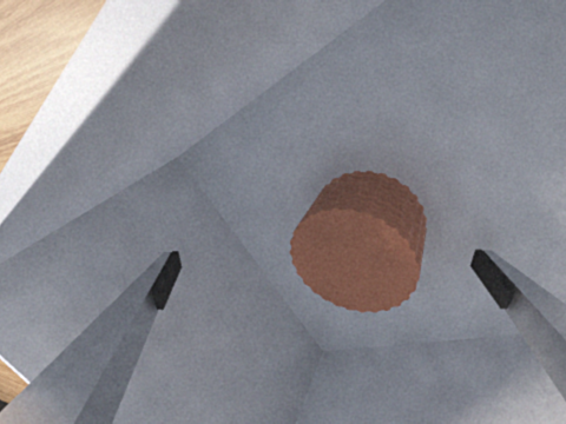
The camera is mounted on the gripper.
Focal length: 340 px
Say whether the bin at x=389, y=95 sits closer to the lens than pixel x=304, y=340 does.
Yep.
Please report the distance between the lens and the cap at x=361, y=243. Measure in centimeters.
Roughly 9.3 centimeters.
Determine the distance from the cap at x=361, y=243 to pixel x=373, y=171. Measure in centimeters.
It's about 2.7 centimeters.
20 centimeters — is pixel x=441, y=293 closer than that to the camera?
Yep.
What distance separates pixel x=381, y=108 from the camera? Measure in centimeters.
Close to 9.6 centimeters.
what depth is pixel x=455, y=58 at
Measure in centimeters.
8.3 centimeters or so.
